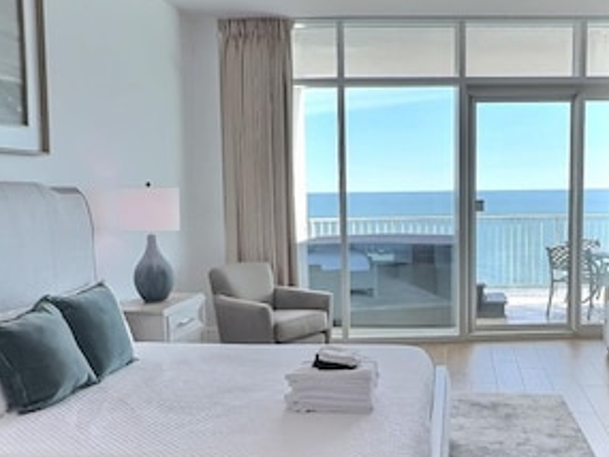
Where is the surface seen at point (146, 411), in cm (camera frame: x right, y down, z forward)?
(-58, 68, 264)

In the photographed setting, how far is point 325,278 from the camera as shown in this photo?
636 centimetres

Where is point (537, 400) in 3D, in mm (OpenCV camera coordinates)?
(1493, 1100, 4309)

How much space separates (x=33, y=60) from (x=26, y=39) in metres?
0.11

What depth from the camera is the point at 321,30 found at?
6.19 metres

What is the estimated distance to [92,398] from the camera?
2.85 meters

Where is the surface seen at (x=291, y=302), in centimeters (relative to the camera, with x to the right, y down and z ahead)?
(-8, 59, 555)

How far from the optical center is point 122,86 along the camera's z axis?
5005mm

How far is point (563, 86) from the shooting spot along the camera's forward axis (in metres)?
6.02

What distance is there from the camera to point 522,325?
20.4 feet

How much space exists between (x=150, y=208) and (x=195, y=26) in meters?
2.45

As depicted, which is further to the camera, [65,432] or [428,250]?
[428,250]

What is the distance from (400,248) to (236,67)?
2124 millimetres

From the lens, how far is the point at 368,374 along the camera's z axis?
102 inches

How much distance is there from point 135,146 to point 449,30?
2.85 m

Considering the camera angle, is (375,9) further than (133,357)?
Yes

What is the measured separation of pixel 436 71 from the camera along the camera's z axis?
6104 millimetres

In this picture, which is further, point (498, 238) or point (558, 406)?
point (498, 238)

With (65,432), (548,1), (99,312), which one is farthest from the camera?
(548,1)

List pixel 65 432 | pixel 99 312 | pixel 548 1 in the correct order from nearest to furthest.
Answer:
pixel 65 432 → pixel 99 312 → pixel 548 1

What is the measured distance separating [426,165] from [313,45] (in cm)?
143

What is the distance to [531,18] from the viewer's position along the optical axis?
19.4ft

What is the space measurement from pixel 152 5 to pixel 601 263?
172 inches
